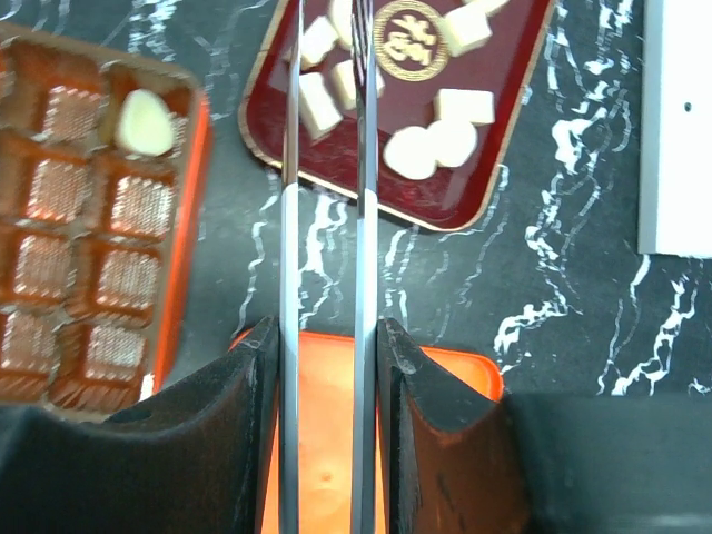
point [30, 399] depth value (mm):
231
camera depth of point [642, 391] (mm):
374
nearest to cam (point [116, 184]|point [644, 140]):
point [116, 184]
point [511, 77] camera depth (mm):
340
